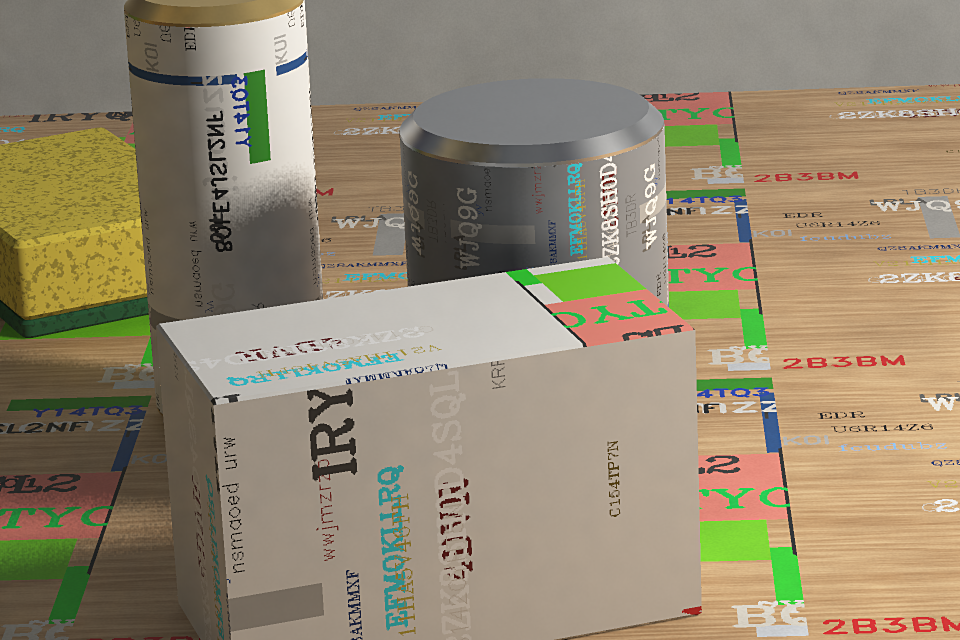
The scene depth at the can at 223,157 is 971 millimetres.
From the viewpoint of this photo, the box at 436,461 is 835 millimetres away.
The camera sees the sponge at 70,233 at a depth of 1094 millimetres.
From where the picture was taken, the point at 139,184 is about 994 millimetres away.
